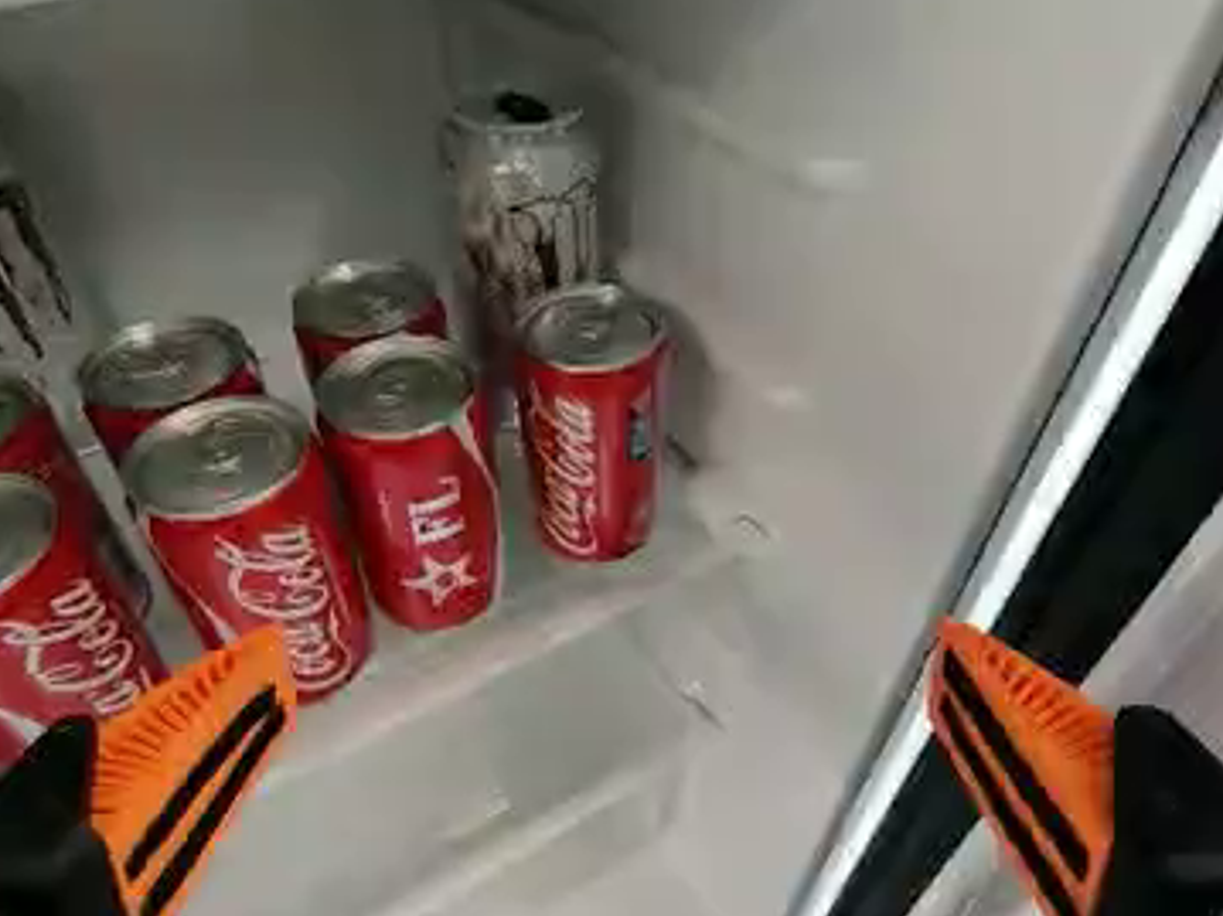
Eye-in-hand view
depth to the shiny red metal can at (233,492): 228 mm
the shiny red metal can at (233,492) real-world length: 105 mm
